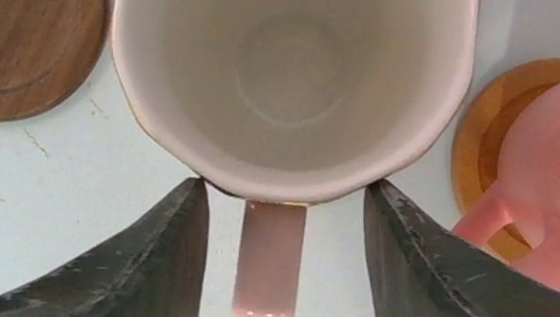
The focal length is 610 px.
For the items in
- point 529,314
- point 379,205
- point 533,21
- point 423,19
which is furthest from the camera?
point 533,21

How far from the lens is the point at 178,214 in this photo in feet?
0.389

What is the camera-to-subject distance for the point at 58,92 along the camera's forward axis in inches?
9.65

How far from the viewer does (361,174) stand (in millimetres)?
134

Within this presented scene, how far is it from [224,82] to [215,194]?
90 mm

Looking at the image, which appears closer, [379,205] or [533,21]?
[379,205]

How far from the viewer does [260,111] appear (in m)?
0.180

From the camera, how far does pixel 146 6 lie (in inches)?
5.29

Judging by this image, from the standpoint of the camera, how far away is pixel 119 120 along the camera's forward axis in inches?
9.90

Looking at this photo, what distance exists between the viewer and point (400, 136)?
14.1 cm

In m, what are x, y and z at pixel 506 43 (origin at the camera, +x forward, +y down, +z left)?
(0.251, -0.049, -0.095)

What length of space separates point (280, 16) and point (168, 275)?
0.095 meters

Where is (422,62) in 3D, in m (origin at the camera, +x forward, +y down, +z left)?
(0.150, -0.024, -0.035)

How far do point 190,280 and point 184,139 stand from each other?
0.099ft

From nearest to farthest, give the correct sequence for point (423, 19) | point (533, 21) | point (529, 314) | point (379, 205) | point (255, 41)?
1. point (529, 314)
2. point (379, 205)
3. point (423, 19)
4. point (255, 41)
5. point (533, 21)

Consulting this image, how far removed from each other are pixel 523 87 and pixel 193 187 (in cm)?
16.3

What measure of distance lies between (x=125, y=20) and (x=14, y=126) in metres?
0.146

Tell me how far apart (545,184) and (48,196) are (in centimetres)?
18.8

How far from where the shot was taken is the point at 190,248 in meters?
0.127

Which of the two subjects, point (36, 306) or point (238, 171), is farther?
point (238, 171)

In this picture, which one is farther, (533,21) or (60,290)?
(533,21)

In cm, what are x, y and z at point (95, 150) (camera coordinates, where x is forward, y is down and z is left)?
(25.2, -0.3, 7.6)

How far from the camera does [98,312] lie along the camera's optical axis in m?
0.074
